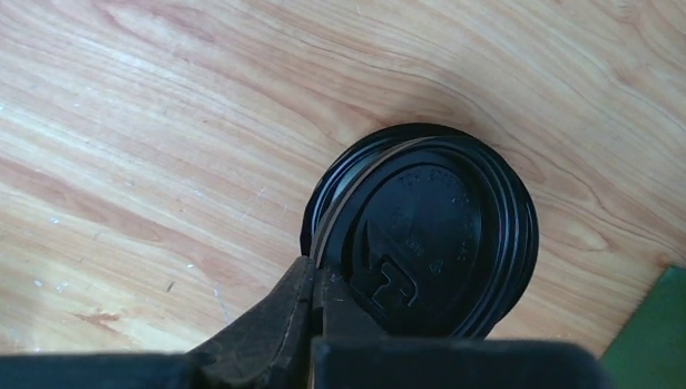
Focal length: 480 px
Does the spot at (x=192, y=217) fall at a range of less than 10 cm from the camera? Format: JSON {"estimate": false}
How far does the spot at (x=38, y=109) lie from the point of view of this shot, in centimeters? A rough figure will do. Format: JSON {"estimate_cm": 21}
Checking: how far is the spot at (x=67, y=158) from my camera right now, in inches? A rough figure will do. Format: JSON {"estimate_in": 9}
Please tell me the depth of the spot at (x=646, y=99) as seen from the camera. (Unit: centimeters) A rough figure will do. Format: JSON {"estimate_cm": 21}
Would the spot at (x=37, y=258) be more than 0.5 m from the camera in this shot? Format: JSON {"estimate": false}
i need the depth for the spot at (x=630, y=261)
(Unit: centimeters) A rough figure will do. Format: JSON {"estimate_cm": 24}
